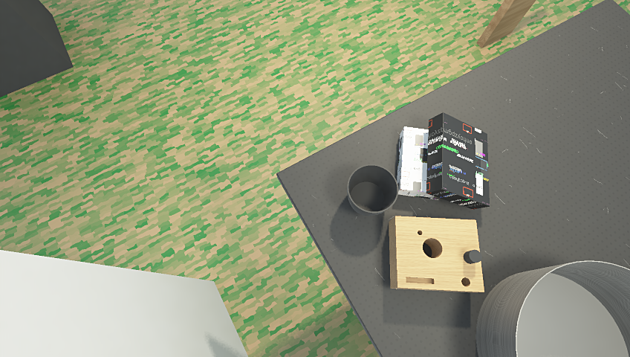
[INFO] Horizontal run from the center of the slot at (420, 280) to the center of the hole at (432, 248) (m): 0.056
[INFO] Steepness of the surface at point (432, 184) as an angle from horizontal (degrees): 63
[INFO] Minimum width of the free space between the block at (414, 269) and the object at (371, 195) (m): 0.016
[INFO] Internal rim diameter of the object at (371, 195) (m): 0.082
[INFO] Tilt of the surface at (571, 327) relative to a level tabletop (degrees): 0
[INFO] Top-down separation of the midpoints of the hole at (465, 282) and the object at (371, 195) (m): 0.205
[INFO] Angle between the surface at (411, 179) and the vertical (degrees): 90
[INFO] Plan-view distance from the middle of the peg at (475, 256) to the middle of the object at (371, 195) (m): 0.189
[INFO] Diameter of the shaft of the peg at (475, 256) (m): 0.020
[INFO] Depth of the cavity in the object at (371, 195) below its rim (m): 0.060
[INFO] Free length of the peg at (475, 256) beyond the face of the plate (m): 0.021
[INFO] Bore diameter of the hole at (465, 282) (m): 0.014
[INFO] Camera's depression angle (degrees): 70
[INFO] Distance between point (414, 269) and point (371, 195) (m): 0.152
